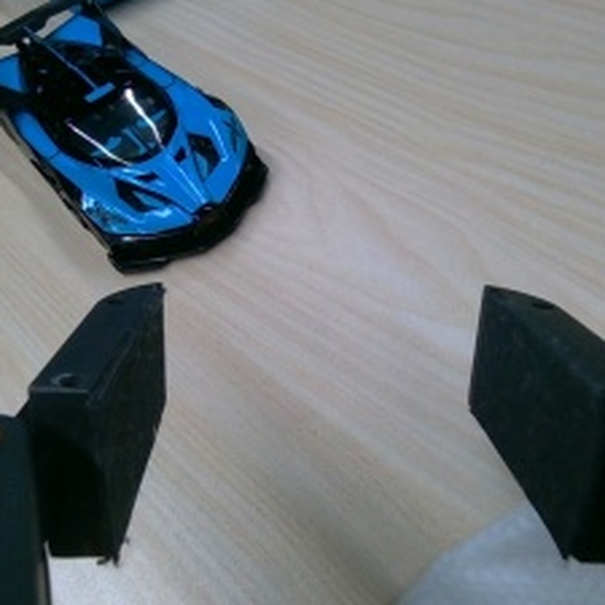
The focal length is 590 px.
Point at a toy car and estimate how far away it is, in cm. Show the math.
Location: (138, 146)
Edges: (49, 179), (177, 77)
Apparent span = sqrt((177 - 49)**2 + (179 - 77)**2) = 164 px
Actual span ~ 6.4 cm
Depth = focal length * actual span / apparent span = 590 * 6.4 / 164 = 23.0 cm
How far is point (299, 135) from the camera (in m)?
0.234
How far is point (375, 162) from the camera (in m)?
0.218
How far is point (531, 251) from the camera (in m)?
0.183
